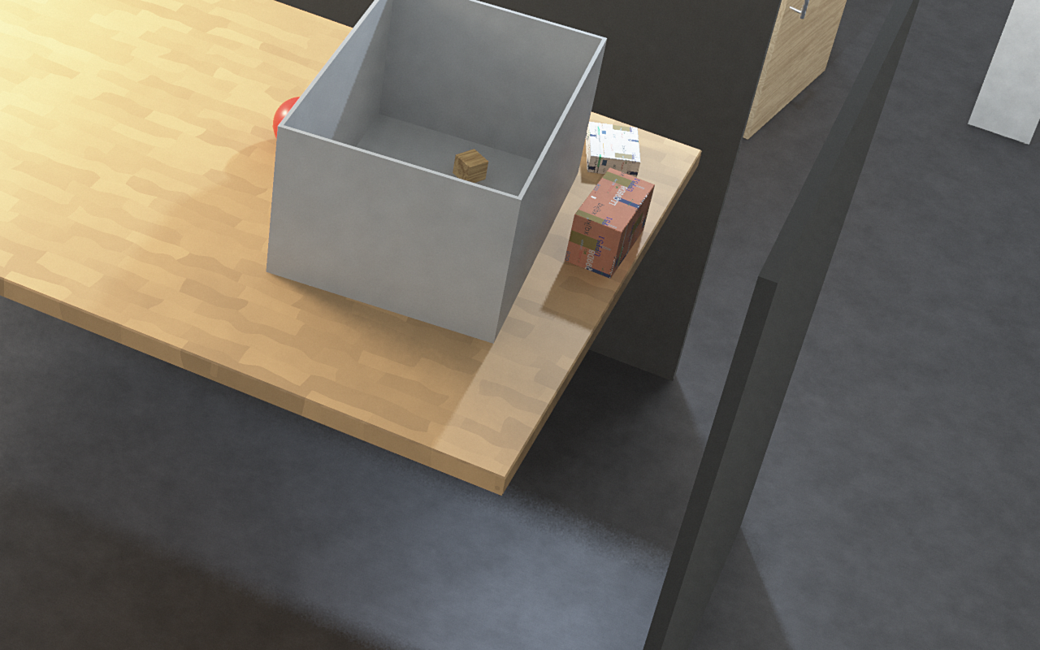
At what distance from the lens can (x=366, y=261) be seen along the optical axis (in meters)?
2.162

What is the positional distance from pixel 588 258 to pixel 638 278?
833 mm

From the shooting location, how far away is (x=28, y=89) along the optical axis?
243.6cm

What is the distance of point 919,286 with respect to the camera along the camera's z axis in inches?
140.79

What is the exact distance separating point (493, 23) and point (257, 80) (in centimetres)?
38.0

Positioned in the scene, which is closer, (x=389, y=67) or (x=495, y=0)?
(x=389, y=67)

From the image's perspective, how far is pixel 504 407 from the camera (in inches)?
82.61

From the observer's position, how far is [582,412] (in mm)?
3138

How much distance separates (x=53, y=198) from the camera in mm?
2265

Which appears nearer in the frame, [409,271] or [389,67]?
[409,271]

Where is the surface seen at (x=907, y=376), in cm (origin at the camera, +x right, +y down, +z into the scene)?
(73.0, 9.7, 335.3)

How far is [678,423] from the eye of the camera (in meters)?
3.154

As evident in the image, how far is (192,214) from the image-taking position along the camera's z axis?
2283 millimetres

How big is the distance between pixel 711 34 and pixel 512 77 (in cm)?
51.5

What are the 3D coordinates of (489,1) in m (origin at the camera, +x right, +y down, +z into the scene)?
(-0.050, -0.532, 2.926)

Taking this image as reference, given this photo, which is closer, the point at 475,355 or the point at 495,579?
the point at 475,355

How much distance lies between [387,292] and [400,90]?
41.5 cm

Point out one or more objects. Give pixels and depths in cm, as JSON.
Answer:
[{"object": "box", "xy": [608, 223], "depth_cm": 227.7}]
